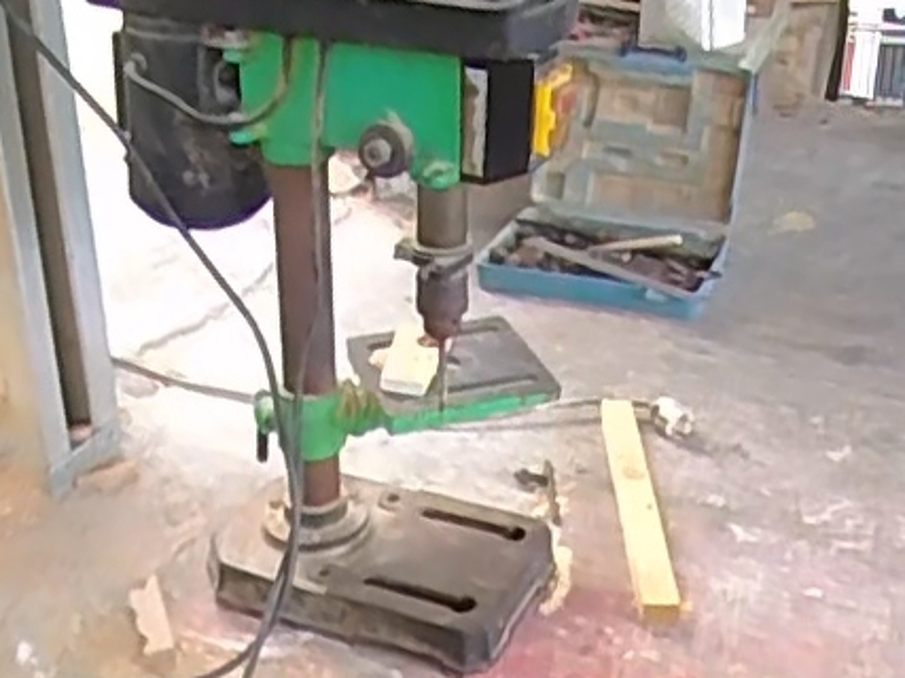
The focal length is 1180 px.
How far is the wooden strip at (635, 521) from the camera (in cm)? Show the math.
Endpoints: (610, 398), (663, 618)
Actual span ≈ 22.5 cm
Span in pixels = √((663 - 610)² + (618 - 398)²) = 226 px
Distance from the camera = focal length · actual span / span in pixels = 1180 · 22.5 / 226 = 117.5 cm
